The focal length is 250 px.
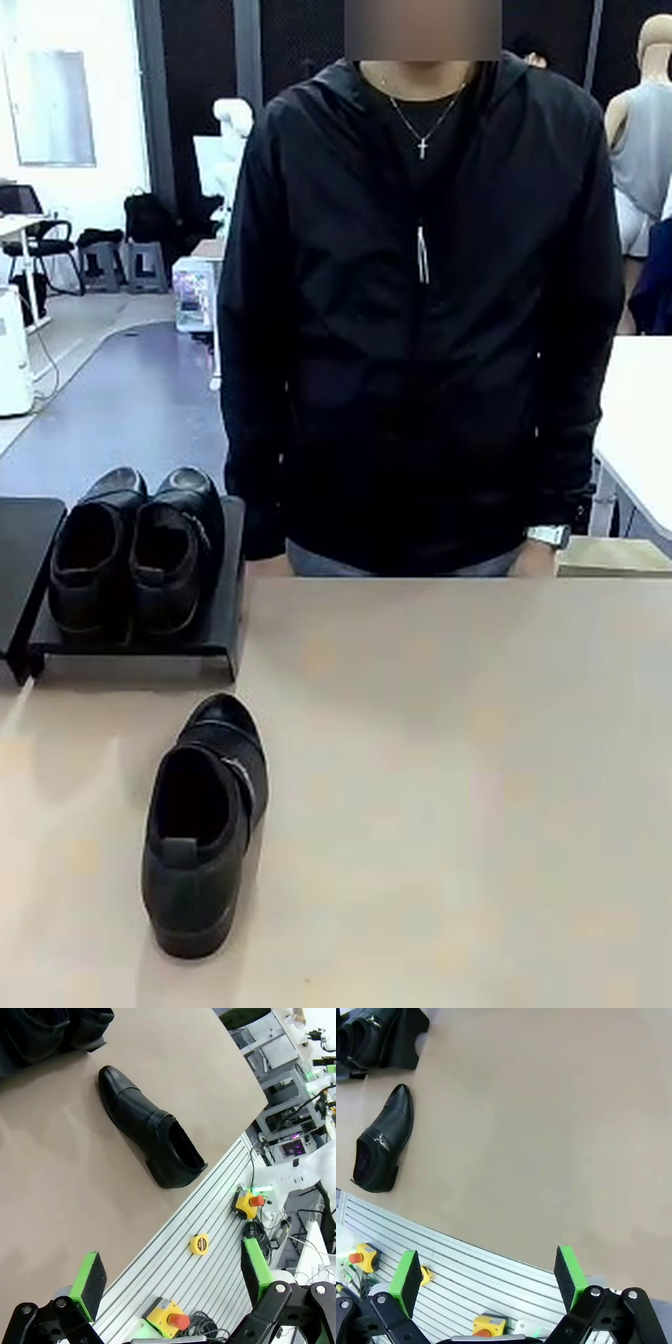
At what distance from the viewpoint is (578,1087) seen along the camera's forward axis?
43.5 centimetres

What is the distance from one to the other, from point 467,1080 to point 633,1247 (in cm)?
46.4

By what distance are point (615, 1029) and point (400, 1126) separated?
513mm

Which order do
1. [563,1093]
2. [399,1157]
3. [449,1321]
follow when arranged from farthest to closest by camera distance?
[449,1321]
[399,1157]
[563,1093]

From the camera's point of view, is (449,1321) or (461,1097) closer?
(461,1097)

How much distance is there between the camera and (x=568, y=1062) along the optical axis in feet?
1.460

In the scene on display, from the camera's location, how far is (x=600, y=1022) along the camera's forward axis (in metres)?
0.424

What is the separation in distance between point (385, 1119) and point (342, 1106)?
0.344 metres

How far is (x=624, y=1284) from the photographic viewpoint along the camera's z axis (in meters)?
0.372

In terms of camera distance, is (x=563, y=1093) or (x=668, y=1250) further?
(x=563, y=1093)

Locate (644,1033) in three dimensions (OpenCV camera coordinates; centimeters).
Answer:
(28.0, -27.7, 38.8)

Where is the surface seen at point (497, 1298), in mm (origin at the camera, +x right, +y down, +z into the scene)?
(-13, 312, 595)

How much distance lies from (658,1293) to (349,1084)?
39.95 inches

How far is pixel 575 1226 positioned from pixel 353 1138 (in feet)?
2.183

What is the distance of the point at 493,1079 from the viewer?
0.504m

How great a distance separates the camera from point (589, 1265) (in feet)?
1.310

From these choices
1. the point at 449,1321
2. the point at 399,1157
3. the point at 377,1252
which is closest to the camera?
the point at 399,1157

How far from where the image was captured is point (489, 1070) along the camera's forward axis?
510mm

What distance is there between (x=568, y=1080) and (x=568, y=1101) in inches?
1.68

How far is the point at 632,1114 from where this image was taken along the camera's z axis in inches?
15.52

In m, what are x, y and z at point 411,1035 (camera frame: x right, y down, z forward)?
(-0.229, -0.360, 0.550)

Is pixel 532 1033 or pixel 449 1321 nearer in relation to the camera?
pixel 532 1033

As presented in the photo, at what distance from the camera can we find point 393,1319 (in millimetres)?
80
